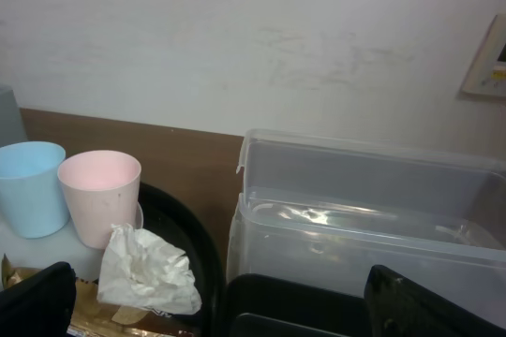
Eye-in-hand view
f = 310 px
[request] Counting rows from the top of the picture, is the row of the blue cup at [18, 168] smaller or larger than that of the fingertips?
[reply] smaller
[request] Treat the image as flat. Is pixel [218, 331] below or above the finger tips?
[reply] below
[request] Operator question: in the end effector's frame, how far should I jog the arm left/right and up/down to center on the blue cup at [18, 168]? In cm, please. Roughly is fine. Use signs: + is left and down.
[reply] [+22, +6]
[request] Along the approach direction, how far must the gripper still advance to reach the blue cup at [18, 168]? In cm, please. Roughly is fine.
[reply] 22
